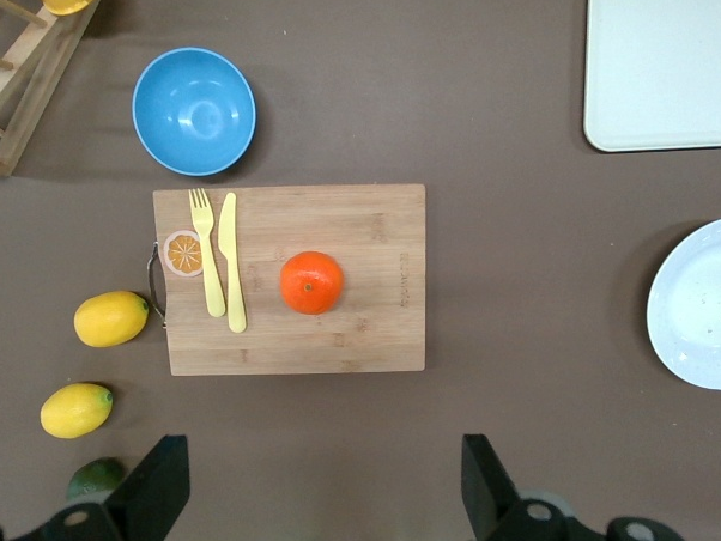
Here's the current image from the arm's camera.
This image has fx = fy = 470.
Now determine: the spot at 228,527 or the spot at 404,152, which is farther from the camera? Tell me briefly. The spot at 228,527, by depth.
what's the real distance the spot at 444,108 to the spot at 351,316
Tell me briefly. 27.8 cm
Tell me the distance from the viewpoint to the spot at 444,108. Tell me briefly. Roughly 55.4 cm from the viewpoint.
If you measured straight from the spot at 224,303 to the spot at 628,453 with a ruler, what would you get? Tell me briefly. That's roughly 58.0 cm.
Please determine how far apart the spot at 228,527 and the spot at 404,152 are. Tell me briefly. They're about 56.6 cm apart.
Tell me the distance between the camera and the spot at 628,453. Tell me briefly. Depth: 63.6 cm.
Tell me the distance between the camera and the spot at 351,316. Tell me briefly. Roughly 58.5 cm.
